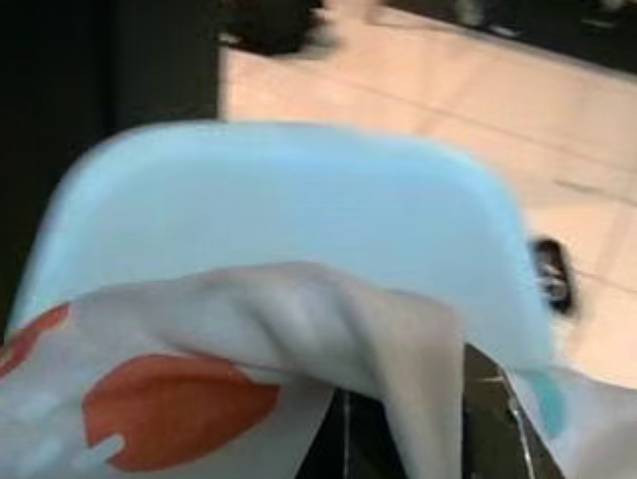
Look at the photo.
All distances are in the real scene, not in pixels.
Pixel (123, 473) and pixel (211, 391): distance?
1.7 centimeters
Answer this for the image: pixel (373, 349) closer to the camera than pixel (211, 391)?
1. No
2. Yes
2.
Are the camera and pixel (123, 473) more than 7 centimeters apart?
1. Yes
2. No
1.
What depth does the camera see pixel (13, 441) at?
1. 7.1 centimeters
2. 10.0 centimeters
3. 14.2 centimeters
4. 20.0 centimeters
3.
For this image, determine the depth of pixel (459, 441).
1. 7.8 centimeters
2. 3.2 centimeters
3. 5.0 centimeters
4. 2.1 centimeters
1.
